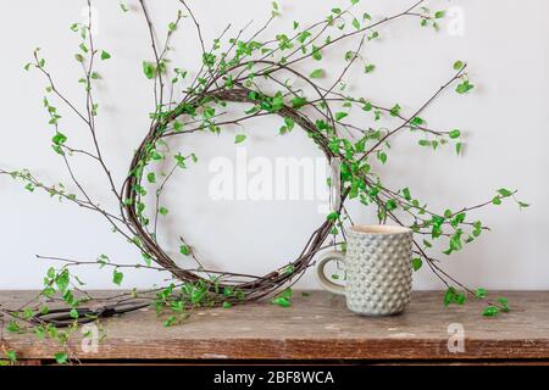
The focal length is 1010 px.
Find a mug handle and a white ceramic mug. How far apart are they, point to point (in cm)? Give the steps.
Mug handle: at (322, 274), depth ~ 121.9 cm
White ceramic mug: at (373, 269), depth ~ 115.6 cm
Gap in the image plane ~ 5.7 cm
Depth gap = 121.9 - 115.6 = 6.3 cm
Total distance = sqrt(gap in the image plane**2 + depth gap**2) = sqrt(5.7**2 + 6.3**2) = 8.5 cm
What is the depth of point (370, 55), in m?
1.299
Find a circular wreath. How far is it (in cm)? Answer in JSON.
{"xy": [190, 276], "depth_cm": 126.6}
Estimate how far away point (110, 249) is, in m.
1.324
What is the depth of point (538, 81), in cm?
129.7
